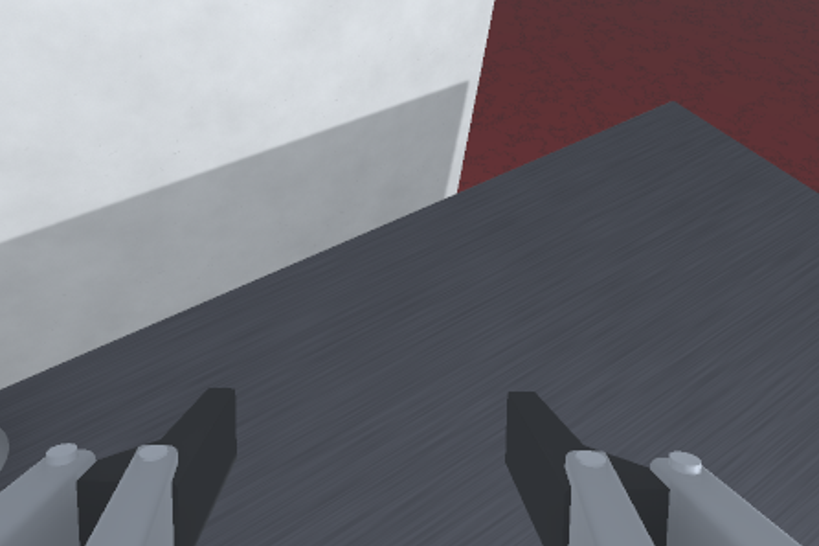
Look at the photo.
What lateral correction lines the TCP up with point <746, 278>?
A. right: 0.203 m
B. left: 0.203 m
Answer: A
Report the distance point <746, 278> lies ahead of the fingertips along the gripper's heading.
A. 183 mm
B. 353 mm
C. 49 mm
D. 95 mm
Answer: A
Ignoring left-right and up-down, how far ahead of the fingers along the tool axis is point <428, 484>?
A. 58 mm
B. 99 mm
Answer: B
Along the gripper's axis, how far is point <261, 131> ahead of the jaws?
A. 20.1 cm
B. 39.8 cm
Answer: B
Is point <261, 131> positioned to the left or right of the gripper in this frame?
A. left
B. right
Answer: A
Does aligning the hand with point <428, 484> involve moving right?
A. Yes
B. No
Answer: A
